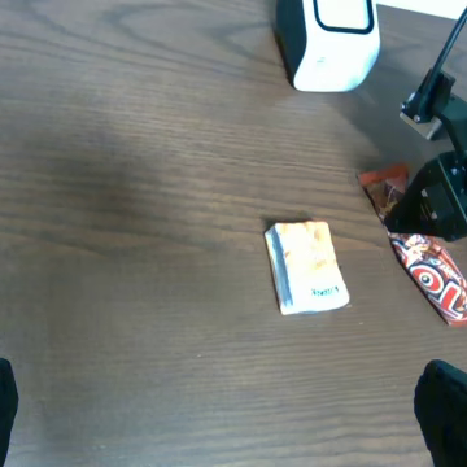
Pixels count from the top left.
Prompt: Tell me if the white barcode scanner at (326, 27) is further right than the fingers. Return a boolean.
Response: True

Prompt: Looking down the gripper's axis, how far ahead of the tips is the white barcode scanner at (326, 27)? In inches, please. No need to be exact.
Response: 15 in

